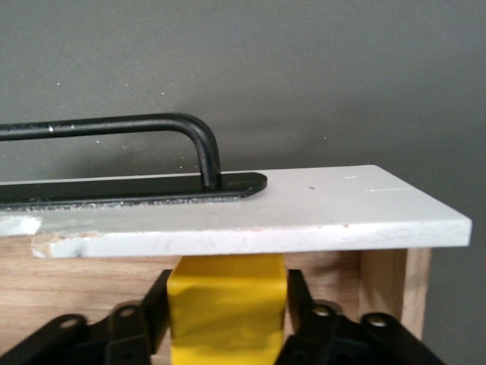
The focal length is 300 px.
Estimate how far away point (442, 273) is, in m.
0.303
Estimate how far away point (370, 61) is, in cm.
24.6
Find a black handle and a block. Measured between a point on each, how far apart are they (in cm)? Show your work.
Black handle: pixel (193, 127), depth: about 11.9 cm
Block: pixel (226, 299), depth: about 12.0 cm
Difference across the image: about 7.2 cm
Depth difference = 12.0 - 11.9 = 0.1 cm
Distance = sqrt(difference across the image^2 + depth difference^2) = sqrt(7.2^2 + 0.1^2) = 7.2 cm
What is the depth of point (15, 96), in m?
0.259
